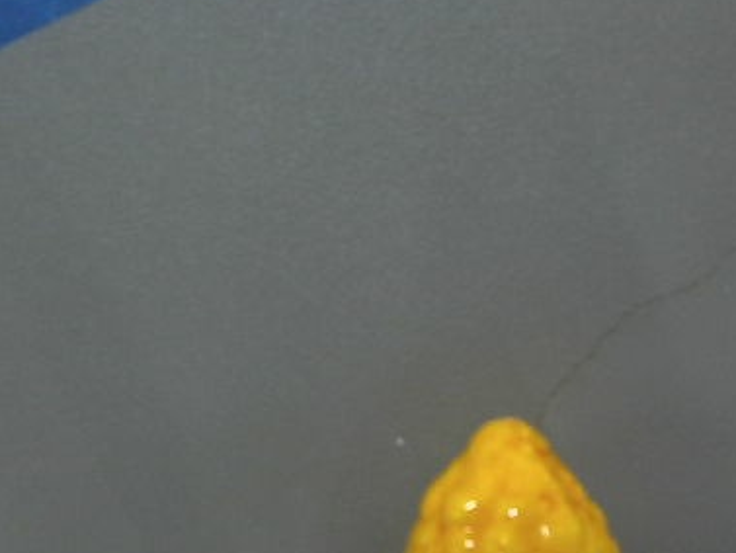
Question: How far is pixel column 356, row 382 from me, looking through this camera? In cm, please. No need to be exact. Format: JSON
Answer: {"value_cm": 16}

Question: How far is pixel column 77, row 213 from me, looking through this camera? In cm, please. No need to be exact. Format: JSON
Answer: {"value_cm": 16}

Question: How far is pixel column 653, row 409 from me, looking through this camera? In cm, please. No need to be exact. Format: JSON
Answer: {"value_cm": 16}

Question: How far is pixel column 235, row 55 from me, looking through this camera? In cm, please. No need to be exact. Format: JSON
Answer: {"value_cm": 15}

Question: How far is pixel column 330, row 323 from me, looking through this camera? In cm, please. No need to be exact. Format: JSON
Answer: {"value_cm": 16}

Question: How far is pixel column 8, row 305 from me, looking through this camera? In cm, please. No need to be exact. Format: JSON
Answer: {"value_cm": 16}

